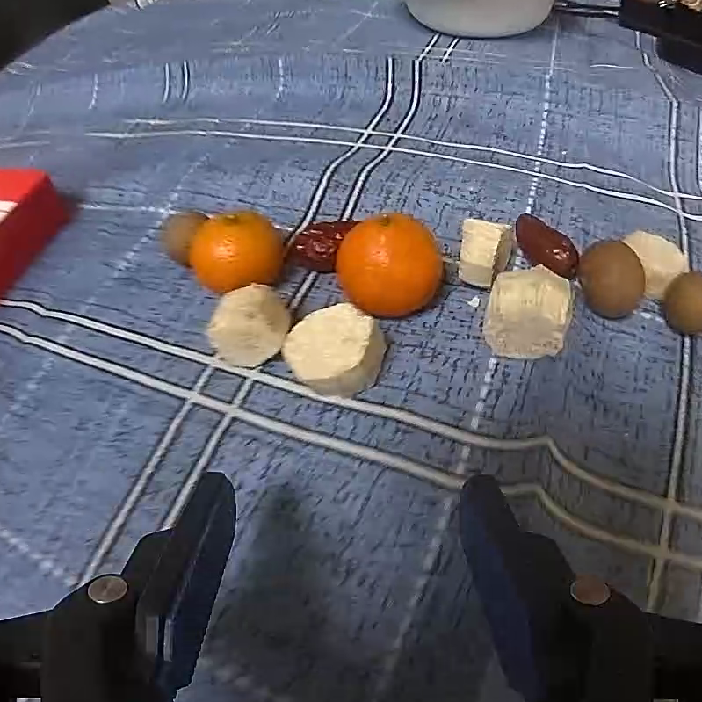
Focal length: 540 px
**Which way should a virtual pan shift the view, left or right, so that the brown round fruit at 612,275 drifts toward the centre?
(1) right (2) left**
1

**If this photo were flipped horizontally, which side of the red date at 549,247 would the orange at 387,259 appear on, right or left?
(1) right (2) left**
1

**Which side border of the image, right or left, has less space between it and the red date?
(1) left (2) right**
2

